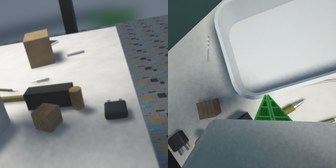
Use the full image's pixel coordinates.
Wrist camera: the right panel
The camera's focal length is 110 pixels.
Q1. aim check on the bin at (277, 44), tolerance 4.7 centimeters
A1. No

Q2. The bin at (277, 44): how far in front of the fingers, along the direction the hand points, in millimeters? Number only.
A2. 130

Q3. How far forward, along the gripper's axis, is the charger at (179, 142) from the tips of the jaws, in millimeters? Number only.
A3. 58

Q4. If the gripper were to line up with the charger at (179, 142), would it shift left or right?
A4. left

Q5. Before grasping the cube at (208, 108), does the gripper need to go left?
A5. Yes

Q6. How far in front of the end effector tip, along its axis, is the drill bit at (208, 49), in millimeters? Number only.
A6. 141

